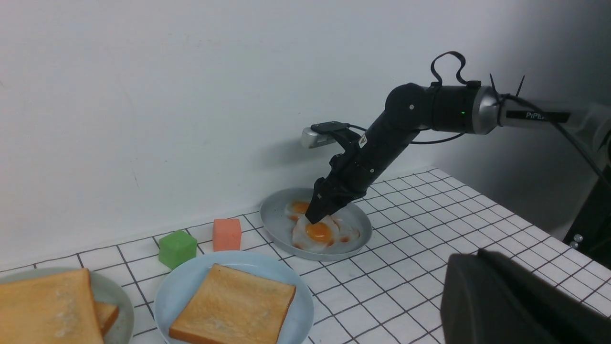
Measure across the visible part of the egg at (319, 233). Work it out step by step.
True size ~ 7.6 cm
Opposite edges: (292, 234), (339, 233)
Size in the image = sqrt((339 - 292)**2 + (234 - 233)**2) = 47 px
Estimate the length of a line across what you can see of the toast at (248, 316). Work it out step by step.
True size ~ 10.8 cm
Opposite edges: (190, 300), (281, 325)
Size in the image = sqrt((281 - 190)**2 + (325 - 300)**2) = 94 px
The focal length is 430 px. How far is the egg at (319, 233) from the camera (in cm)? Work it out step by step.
Distance from the camera = focal length * true size / size in the image = 430 * 7.6 / 47 = 69.5 cm
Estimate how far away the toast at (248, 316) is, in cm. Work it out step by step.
Distance from the camera = focal length * true size / size in the image = 430 * 10.8 / 94 = 49.4 cm
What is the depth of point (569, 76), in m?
1.177
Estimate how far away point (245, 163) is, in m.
0.665
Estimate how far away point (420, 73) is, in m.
0.808
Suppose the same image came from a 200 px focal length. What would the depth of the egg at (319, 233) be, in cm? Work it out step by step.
Distance from the camera = focal length * true size / size in the image = 200 * 7.6 / 47 = 32.3 cm
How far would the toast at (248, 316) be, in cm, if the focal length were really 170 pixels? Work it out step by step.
Distance from the camera = focal length * true size / size in the image = 170 * 10.8 / 94 = 19.5 cm
